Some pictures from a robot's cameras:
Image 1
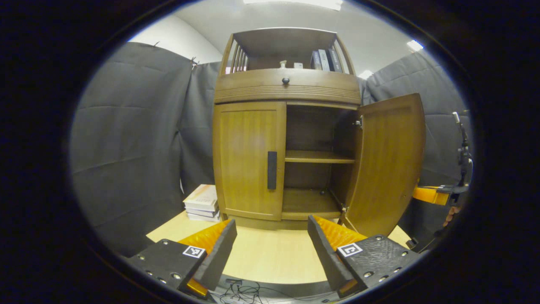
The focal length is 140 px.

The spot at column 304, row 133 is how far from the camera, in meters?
approx. 0.772m
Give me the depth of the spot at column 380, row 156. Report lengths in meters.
approx. 0.318m
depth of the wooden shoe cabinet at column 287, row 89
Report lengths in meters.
approx. 0.440m
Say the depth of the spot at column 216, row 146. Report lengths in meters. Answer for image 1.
approx. 0.517m
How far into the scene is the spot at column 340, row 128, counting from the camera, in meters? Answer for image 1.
approx. 0.631m
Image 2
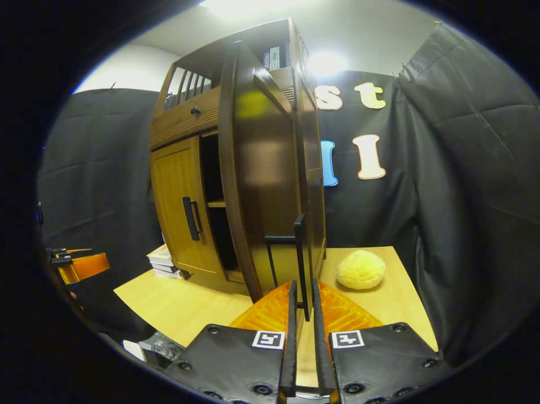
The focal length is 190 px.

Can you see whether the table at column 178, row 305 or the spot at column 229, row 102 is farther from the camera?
the table at column 178, row 305
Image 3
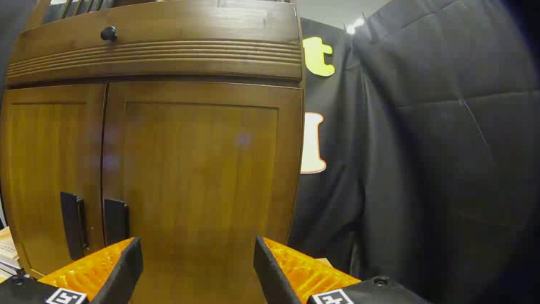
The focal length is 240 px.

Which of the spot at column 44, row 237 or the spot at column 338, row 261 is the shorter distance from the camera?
the spot at column 44, row 237
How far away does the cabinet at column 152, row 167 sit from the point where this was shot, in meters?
approx. 0.283m
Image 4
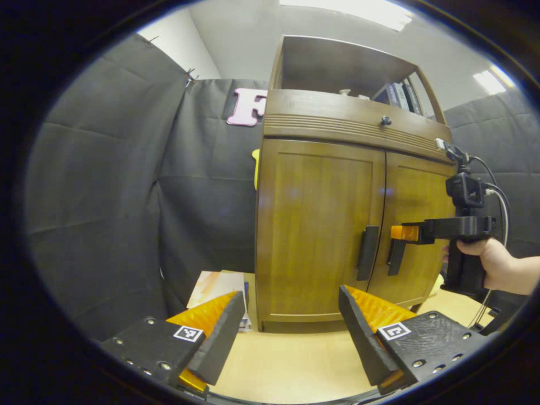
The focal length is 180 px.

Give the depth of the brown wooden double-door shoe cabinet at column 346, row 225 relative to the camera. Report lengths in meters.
approx. 0.371m
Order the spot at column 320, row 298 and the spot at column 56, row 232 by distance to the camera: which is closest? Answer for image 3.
the spot at column 320, row 298
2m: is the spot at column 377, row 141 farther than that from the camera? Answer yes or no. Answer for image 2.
no
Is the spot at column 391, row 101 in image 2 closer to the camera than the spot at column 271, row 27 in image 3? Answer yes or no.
no
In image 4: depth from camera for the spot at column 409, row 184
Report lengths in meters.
approx. 0.340m
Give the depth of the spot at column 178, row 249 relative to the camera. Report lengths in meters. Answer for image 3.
approx. 0.301m
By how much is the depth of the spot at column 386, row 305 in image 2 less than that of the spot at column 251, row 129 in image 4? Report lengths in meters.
0.611m
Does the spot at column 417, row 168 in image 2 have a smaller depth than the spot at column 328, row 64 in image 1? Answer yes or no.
no
